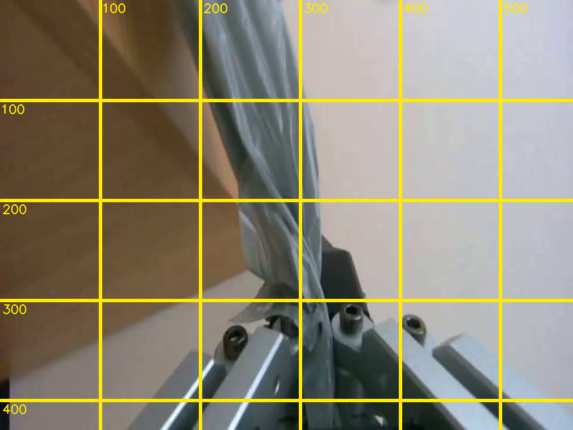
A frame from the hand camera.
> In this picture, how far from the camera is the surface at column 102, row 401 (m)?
0.356 meters.
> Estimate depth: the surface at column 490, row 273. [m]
0.318 meters.
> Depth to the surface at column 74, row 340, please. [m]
0.341 meters.
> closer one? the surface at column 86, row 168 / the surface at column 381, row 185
The surface at column 86, row 168.
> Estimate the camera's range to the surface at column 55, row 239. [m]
0.174 meters.
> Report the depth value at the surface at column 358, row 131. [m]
0.376 meters.
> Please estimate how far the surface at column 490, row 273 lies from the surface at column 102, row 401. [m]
0.473 meters.
